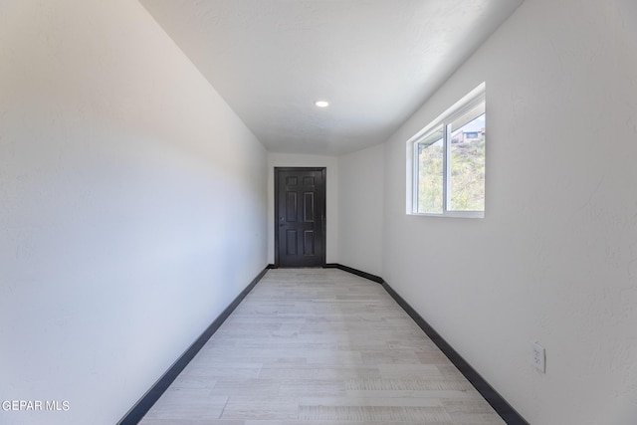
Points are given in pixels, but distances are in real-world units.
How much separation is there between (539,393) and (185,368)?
2.01 metres

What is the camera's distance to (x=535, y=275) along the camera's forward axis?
1.26m

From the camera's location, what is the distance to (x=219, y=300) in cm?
259

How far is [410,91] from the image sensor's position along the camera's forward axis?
2320mm

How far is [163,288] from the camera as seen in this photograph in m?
1.64

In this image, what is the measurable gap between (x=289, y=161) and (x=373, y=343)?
3696 millimetres

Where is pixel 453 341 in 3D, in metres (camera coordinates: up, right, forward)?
(-0.93, 0.97, 1.98)

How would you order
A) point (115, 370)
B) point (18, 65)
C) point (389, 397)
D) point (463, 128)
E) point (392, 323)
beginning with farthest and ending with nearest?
point (392, 323), point (463, 128), point (389, 397), point (115, 370), point (18, 65)

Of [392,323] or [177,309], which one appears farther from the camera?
[392,323]

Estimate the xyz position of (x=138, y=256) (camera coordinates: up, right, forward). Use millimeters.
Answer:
(-225, -923, 1416)

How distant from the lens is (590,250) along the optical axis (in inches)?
39.7

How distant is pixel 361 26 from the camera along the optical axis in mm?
1519

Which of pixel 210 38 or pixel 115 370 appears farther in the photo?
pixel 210 38

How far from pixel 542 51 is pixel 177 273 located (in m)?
2.29

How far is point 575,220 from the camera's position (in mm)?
1065

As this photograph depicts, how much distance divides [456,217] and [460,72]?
1012 millimetres

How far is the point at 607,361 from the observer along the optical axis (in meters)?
0.94

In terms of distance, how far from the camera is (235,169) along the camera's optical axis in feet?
10.2

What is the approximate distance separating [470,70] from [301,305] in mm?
2704

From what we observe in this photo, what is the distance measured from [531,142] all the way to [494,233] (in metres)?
0.52

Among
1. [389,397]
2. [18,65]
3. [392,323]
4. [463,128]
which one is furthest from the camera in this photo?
[392,323]

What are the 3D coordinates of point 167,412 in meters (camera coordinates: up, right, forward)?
(-1.07, -0.81, 1.48)

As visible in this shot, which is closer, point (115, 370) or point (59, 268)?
point (59, 268)
